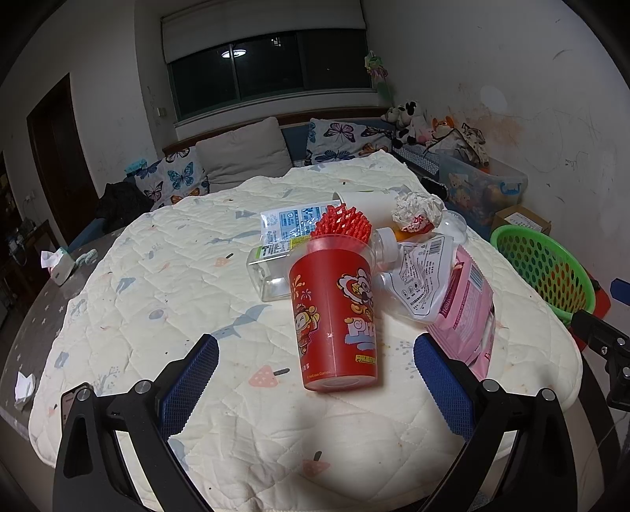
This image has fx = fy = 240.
distance camera to the surface at (437, 359) (inches): 3.3
the surface at (355, 102)/the red cup near (334, 310) closer to camera: red cup near (334, 310)
the surface at (219, 227) distance to camera (inches): 17.6
depth of the surface at (231, 70) (inches): 67.0
estimated depth of the surface at (132, 282) (inches): 13.6
the red cup near (334, 310) to the surface at (407, 446) dist (inches): 4.8
